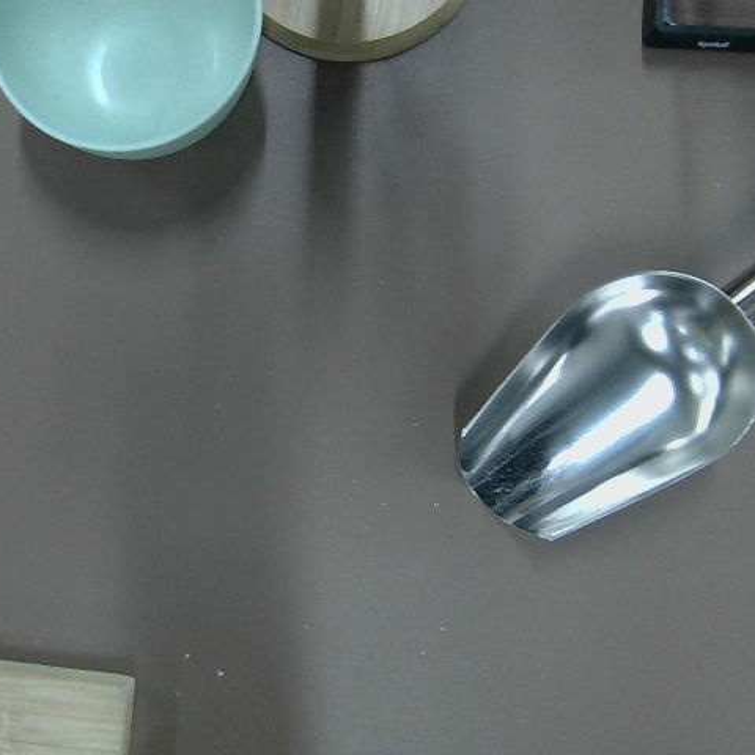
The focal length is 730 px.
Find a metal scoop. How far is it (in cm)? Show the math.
Location: (642, 386)
Edge pixels: (601, 286), (693, 470)
Apparent size = sqrt((693 - 601)**2 + (470 - 286)**2) = 206 px
Real size ~ 9.8 cm
Depth = focal length * real size / apparent size = 730 * 9.8 / 206 = 34.7 cm
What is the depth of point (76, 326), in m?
0.396
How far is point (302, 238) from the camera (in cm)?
39.3
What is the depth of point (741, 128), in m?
0.386
